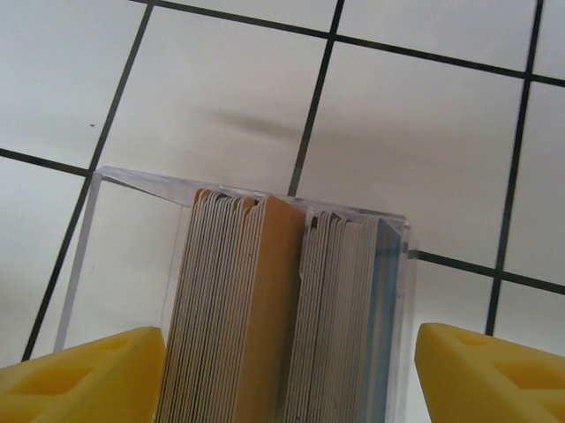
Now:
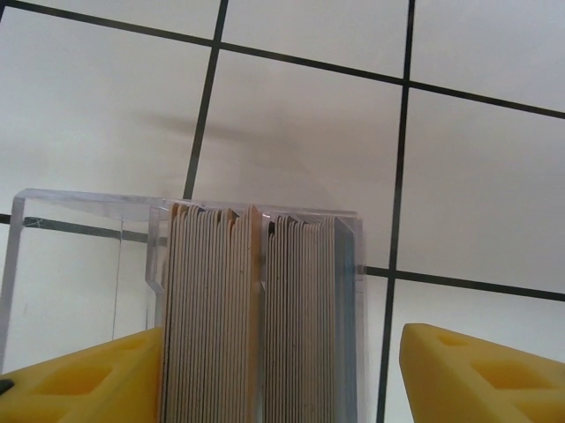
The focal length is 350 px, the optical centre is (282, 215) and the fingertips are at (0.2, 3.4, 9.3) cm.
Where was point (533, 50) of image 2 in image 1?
out of view
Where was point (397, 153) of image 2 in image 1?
[512, 156]
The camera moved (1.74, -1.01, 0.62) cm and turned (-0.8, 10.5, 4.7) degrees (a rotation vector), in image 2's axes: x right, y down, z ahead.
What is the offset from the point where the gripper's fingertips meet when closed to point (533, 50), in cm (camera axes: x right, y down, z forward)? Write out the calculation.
Match in image 1: out of view, so can't triangulate
Estimated depth ≈ 19.7 cm
Right of the camera ≈ 14.3 cm
Down from the camera ≈ -9.4 cm
Offset = (right, down, depth) − fingertips = (14.3, -9.4, 19.7) − (0.2, 3.4, 9.3) = (14.1, -12.8, 10.4) cm
Between the fingers? no
